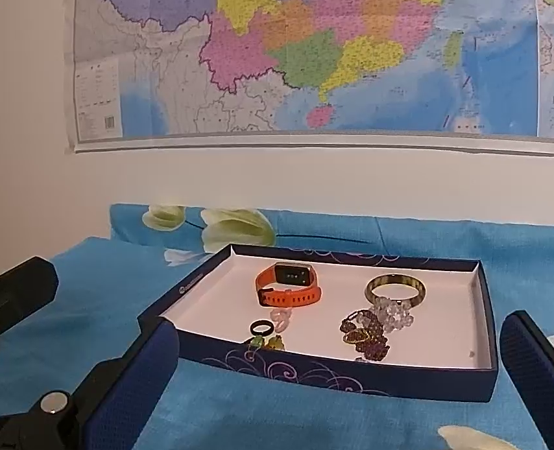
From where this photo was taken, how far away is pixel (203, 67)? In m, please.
approx. 0.55 m
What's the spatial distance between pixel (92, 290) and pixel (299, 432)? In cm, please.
approx. 33 cm
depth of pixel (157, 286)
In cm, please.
approx. 46 cm
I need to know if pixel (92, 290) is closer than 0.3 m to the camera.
no
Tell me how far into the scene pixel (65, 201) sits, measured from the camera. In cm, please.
approx. 77 cm
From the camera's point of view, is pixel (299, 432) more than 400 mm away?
no
